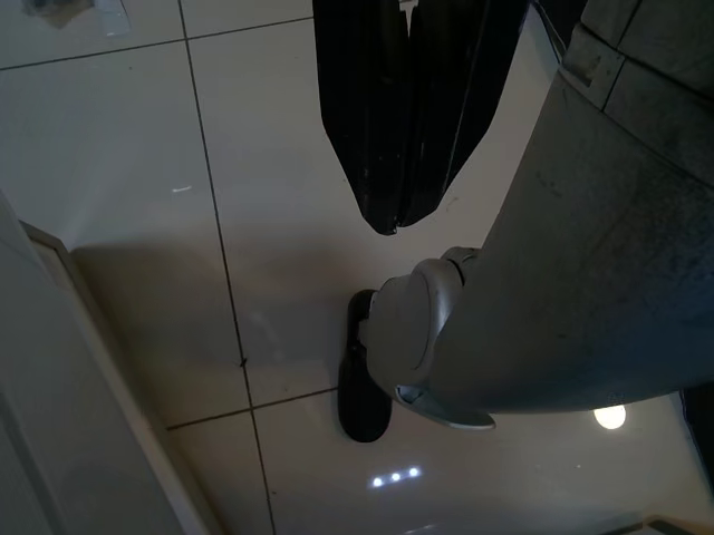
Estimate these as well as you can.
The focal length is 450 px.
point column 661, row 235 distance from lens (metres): 0.089
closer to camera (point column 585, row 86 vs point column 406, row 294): point column 585, row 86
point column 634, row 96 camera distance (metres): 0.079
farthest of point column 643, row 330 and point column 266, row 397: point column 266, row 397
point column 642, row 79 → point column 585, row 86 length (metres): 0.011
